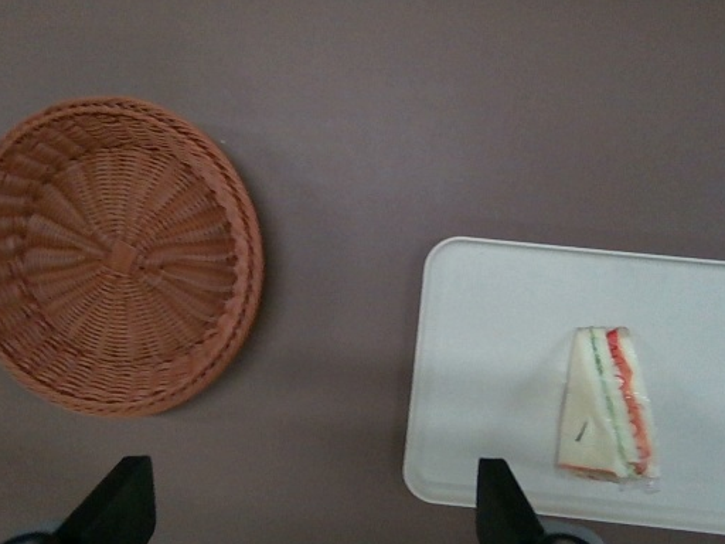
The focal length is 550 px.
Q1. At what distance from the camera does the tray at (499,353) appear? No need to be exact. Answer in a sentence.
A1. The range from the camera to the tray at (499,353) is 21 inches.

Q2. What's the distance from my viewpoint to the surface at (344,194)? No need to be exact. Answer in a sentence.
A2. The range from the camera to the surface at (344,194) is 21 inches.

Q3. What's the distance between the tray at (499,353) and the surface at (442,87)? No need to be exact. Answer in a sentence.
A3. The distance from the tray at (499,353) to the surface at (442,87) is 10 inches.

